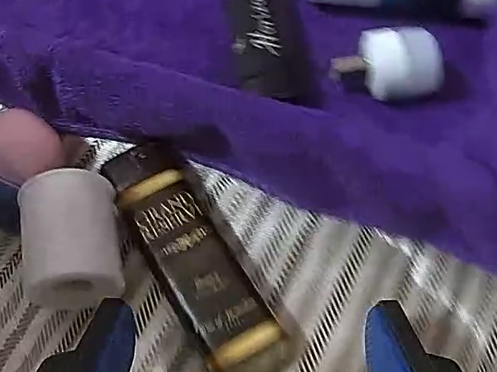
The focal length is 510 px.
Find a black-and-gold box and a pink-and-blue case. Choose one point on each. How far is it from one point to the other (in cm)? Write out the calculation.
Black-and-gold box: at (199, 256), depth ≈ 13.8 cm
Pink-and-blue case: at (9, 157), depth ≈ 14.7 cm
Offset in the image plane ≈ 6.8 cm
Depth offset = 14.7 − 13.8 = 0.9 cm
Total distance = √(offset in the image plane² + depth offset²) = √(6.8² + 0.9²) = 6.9 cm
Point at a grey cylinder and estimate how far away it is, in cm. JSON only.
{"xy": [71, 235], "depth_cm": 12.8}
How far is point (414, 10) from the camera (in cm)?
18.4
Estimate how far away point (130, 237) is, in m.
0.15
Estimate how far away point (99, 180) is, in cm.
14.1
